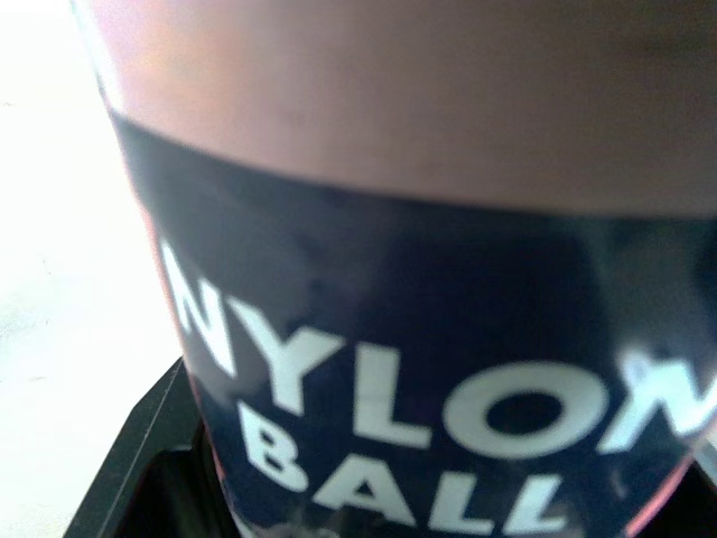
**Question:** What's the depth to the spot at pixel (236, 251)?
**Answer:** Looks like 4.8 cm.

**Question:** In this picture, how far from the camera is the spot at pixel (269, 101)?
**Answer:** The depth is 4.1 cm.

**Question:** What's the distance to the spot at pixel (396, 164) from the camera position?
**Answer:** Maybe 4.1 cm.

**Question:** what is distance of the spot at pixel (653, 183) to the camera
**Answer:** The spot at pixel (653, 183) sits about 3.9 cm away.

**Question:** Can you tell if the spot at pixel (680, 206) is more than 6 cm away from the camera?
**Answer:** Nope.

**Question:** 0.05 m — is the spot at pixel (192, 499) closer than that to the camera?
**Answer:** Nope.

